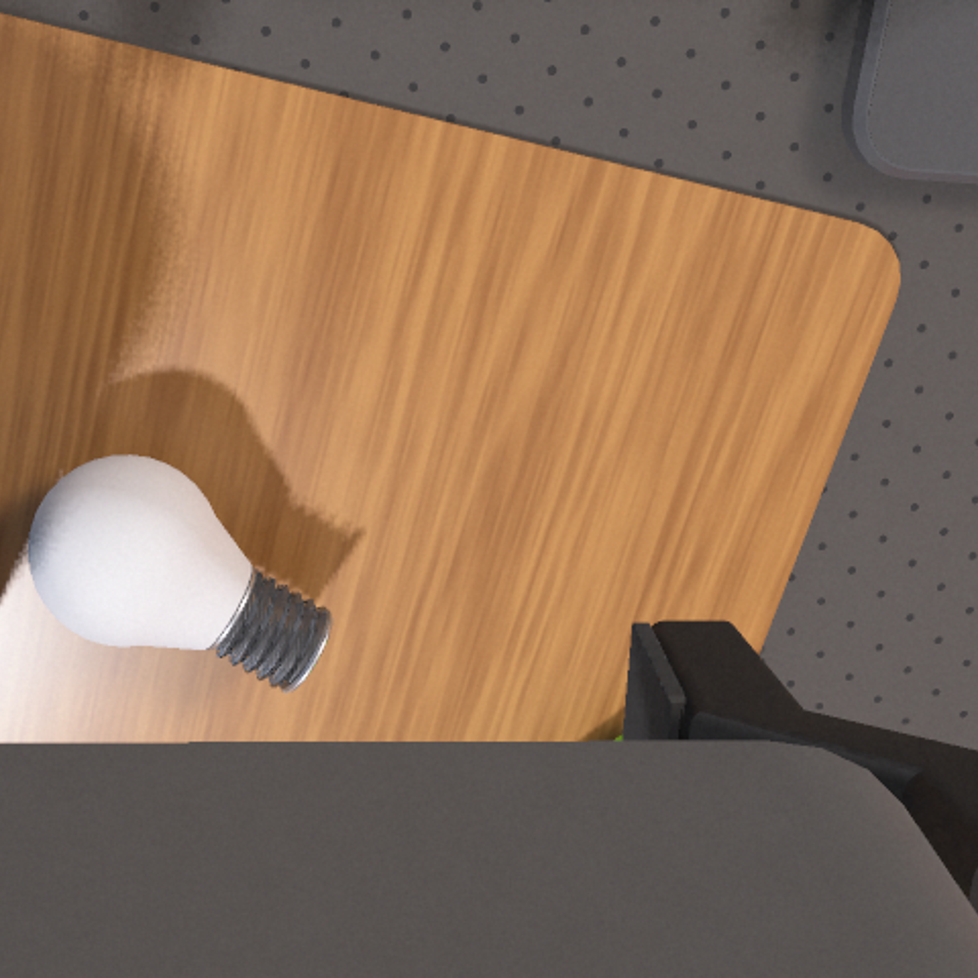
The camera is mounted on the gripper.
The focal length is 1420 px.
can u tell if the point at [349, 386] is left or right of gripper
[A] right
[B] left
A
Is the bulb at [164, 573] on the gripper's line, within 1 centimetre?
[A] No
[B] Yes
A
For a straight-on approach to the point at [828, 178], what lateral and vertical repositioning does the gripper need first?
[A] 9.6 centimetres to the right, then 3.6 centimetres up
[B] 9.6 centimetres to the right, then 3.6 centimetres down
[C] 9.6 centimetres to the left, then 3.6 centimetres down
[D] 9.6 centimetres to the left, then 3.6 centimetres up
A
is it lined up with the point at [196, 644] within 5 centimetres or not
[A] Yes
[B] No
A
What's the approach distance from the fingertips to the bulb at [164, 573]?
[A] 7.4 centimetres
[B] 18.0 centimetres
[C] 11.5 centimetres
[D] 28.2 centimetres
A
